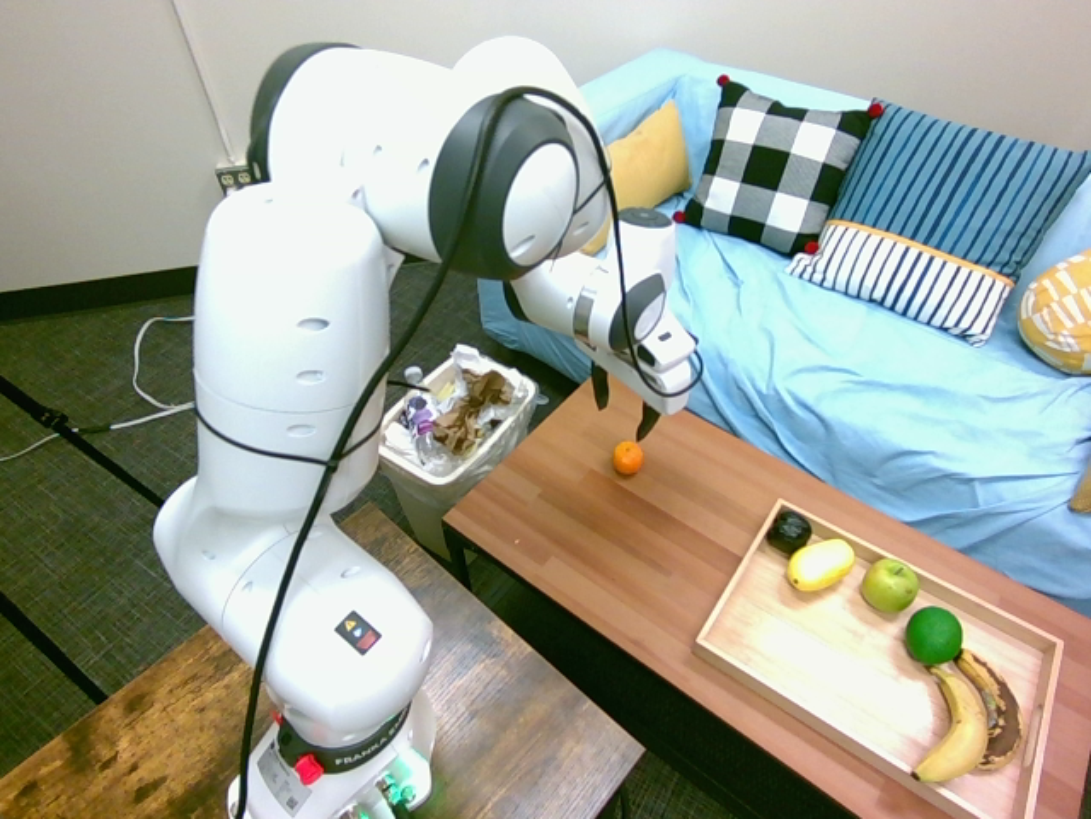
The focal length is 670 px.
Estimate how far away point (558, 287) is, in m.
0.765
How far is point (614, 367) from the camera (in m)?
0.953
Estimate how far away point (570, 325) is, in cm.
77.5
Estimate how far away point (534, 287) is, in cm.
77.6
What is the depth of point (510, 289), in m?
0.786
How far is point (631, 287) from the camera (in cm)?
74.3
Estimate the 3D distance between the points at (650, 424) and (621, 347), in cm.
23.2
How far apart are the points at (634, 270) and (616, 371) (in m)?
0.222
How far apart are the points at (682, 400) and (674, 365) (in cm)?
5.5
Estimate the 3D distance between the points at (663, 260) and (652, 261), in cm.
2.5
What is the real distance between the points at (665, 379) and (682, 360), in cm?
3.4
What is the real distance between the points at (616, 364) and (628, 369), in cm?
2.5
